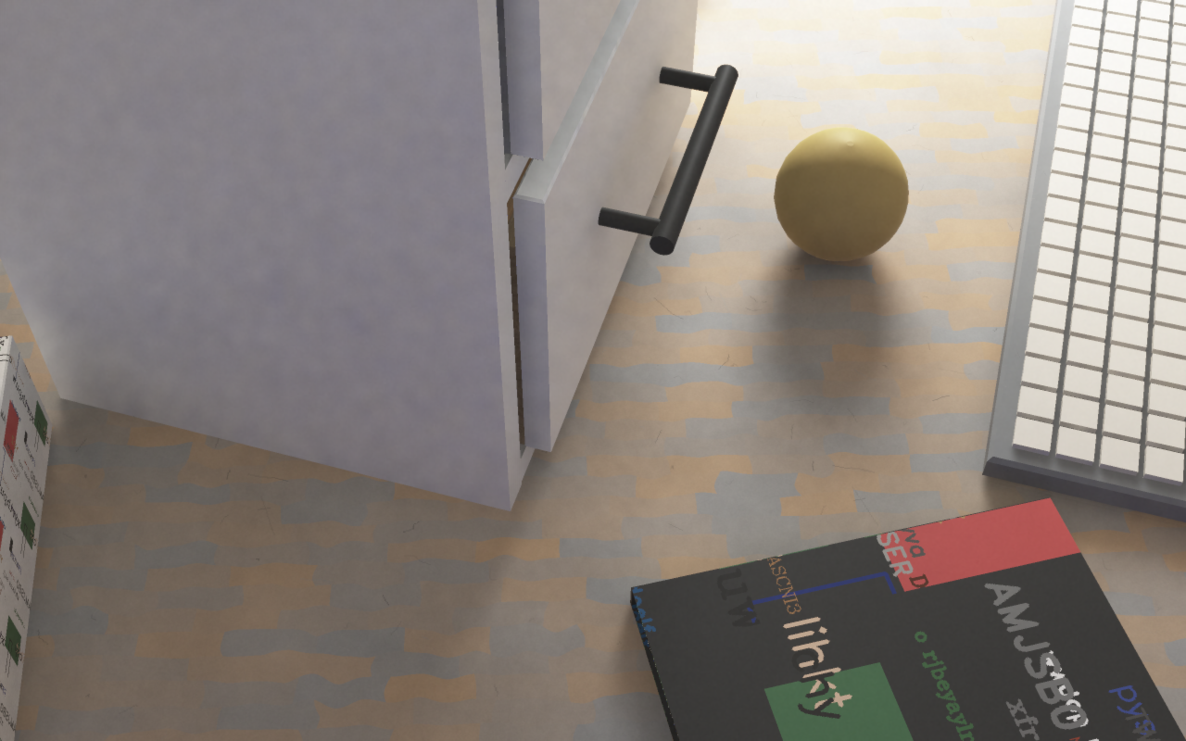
> I'd like to know the distance between the surface at (410, 395) and the ball at (841, 194). Use a full sentence.
Going straight from the surface at (410, 395) to the ball at (841, 194) covers 23.6 cm.
> What's the depth to the surface at (902, 420)? Use a full sentence.
Measured from the camera, the surface at (902, 420) is 67.3 cm away.
> Pick the farther one: the ball at (841, 194) or the surface at (410, 395). Use a full sentence.
Between the ball at (841, 194) and the surface at (410, 395), the greater distance from the camera belongs to the ball at (841, 194).
> Which sits further from the lens, the surface at (268, 421) or the surface at (99, 143)? Use a full sentence.
Checking the surface at (99, 143) against the surface at (268, 421), the farther from the camera turns out to be the surface at (268, 421).
> If I'm looking through this camera, how far away is the surface at (918, 620)? Use a full sentence.
Seen from the camera, the surface at (918, 620) lies at a depth of 58.9 cm.
> What's the camera depth reading for the surface at (456, 434)? Use a full sentence.
The surface at (456, 434) is at a depth of 60.7 cm.
> In the actual world, the surface at (902, 420) is how far from the surface at (210, 649)? Use a full sentence.
Measured in 3D, the distance from the surface at (902, 420) to the surface at (210, 649) is 32.4 cm.
> How far back from the lens is the surface at (210, 649)? Use a full sentence.
Seen from the camera, the surface at (210, 649) lies at a depth of 59.3 cm.
